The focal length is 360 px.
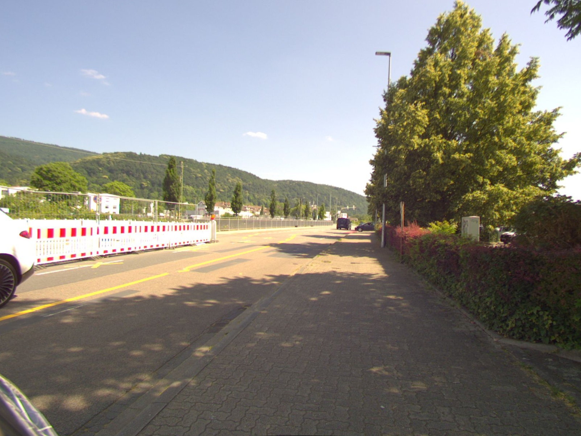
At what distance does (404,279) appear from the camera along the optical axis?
906cm

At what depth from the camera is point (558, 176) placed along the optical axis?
15304 mm

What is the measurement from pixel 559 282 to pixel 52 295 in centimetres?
756

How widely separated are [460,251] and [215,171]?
33.3 metres

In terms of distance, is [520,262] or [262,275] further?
[262,275]

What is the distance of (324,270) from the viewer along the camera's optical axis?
1056 cm

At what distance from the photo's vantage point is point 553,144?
15059mm

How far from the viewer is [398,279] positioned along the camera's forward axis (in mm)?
8916

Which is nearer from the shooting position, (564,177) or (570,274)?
(570,274)

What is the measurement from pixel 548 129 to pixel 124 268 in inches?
720

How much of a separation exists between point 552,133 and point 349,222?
142 ft

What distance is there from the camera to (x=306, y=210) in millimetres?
77935

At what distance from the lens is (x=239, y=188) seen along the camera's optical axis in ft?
144

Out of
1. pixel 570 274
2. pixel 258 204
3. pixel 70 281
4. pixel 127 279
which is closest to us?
pixel 570 274

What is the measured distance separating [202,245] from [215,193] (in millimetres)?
19059

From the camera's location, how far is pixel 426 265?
849 cm

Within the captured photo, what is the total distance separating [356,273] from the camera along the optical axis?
396 inches

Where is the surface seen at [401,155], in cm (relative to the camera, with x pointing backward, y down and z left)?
(-1499, -254, -463)

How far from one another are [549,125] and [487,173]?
6.07 metres

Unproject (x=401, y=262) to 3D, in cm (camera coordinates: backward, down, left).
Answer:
(-1241, 150, -385)

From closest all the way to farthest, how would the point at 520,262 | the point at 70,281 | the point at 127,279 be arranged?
the point at 520,262
the point at 70,281
the point at 127,279

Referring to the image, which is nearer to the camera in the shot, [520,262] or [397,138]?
[520,262]

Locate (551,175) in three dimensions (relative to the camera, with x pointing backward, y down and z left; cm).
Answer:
(-1525, -177, -1123)
